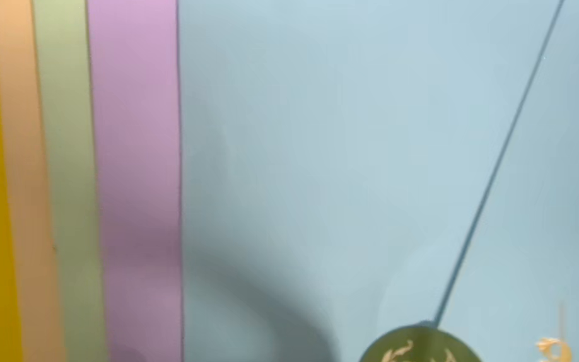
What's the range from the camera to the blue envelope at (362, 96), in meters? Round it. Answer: around 0.10 m
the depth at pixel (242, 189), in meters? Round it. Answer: around 0.10 m
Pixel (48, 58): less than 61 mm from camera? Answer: no
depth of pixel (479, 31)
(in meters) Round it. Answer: around 0.11 m
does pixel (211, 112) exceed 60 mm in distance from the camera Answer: yes
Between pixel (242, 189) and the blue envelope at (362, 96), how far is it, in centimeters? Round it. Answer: around 4 cm
